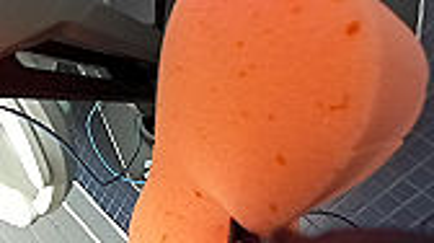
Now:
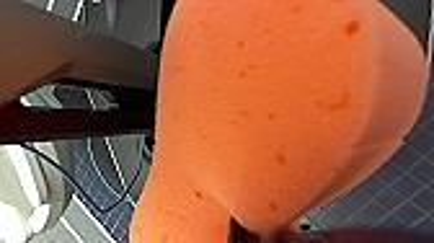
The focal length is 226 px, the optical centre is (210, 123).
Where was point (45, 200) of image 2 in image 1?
[47, 182]
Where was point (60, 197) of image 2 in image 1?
[62, 179]
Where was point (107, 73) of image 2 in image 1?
[99, 38]
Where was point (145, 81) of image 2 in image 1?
[137, 49]
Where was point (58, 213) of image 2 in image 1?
[60, 197]
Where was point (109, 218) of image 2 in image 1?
[111, 204]
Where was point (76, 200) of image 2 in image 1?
[78, 187]
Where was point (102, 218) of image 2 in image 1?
[104, 204]
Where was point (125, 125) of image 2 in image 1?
[119, 91]
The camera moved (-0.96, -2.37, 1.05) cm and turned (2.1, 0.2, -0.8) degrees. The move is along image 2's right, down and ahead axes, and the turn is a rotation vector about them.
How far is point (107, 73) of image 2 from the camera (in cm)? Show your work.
In image 1: (99, 38)
Lens distortion: small
Without the rotation = (99, 38) rotated by (-2.1, -0.2, 0.8) degrees = (101, 46)
Parallax in y = 46 - 73 = -27 px
Pixels from centre = 46 - 123 = -77 px
Depth = (focal length * move down - pixels from centre * move ahead) / parallax = (226 * (-2.37) - (-77) * 1.05) / (-27) = (-535.62 - (-80.85)) / (-27) = -454.77 / (-27) = 16.8 cm
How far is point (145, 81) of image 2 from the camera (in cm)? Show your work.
In image 1: (137, 49)
Lens distortion: small
Without the rotation = (137, 49) rotated by (-2.1, -0.2, 0.8) degrees = (138, 57)
Parallax in y = 57 - 81 = -24 px
Pixels from centre = 57 - 123 = -66 px
Depth = (focal length * move down - pixels from centre * move ahead) / parallax = (226 * (-2.37) - (-66) * 1.05) / (-24) = (-535.62 - (-69.3)) / (-24) = -466.32 / (-24) = 19.4 cm
